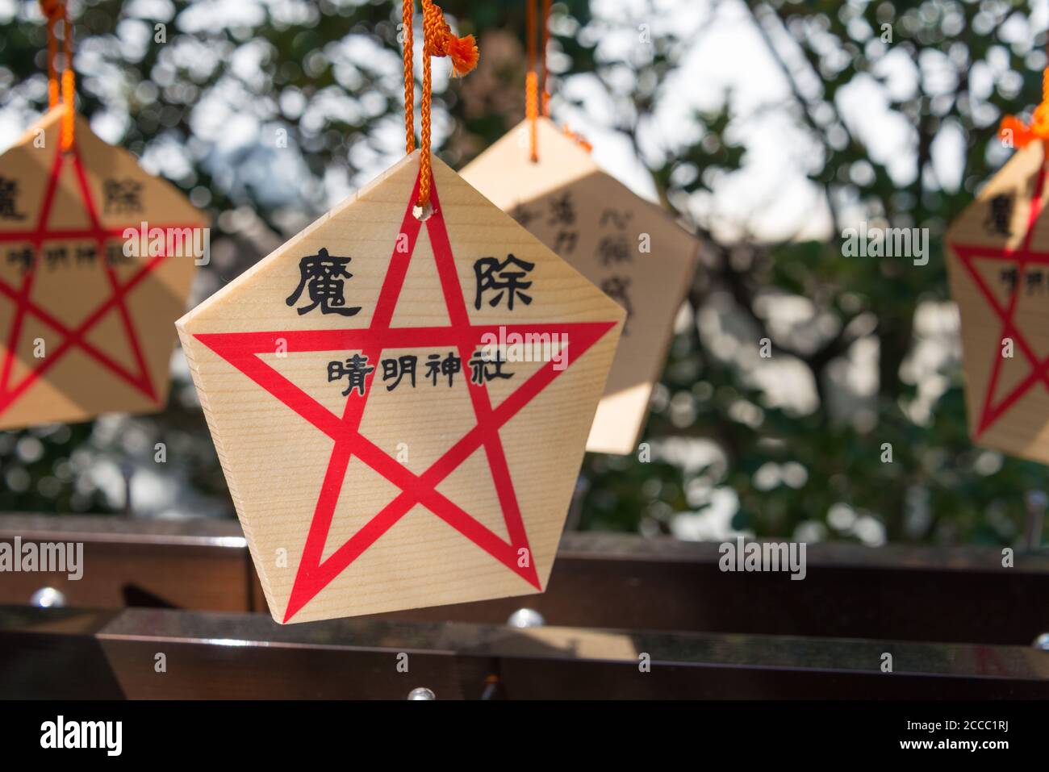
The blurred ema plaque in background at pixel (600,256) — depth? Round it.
40 cm.
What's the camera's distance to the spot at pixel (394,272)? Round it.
29 cm.
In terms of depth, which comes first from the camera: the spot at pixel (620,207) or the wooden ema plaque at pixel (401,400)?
The wooden ema plaque at pixel (401,400).
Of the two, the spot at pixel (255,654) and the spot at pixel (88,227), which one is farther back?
The spot at pixel (88,227).
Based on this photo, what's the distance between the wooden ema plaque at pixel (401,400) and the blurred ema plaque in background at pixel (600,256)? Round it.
13 cm.
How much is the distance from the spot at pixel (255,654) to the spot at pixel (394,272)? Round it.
10 cm.
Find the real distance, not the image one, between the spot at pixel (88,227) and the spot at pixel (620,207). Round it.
15 cm.
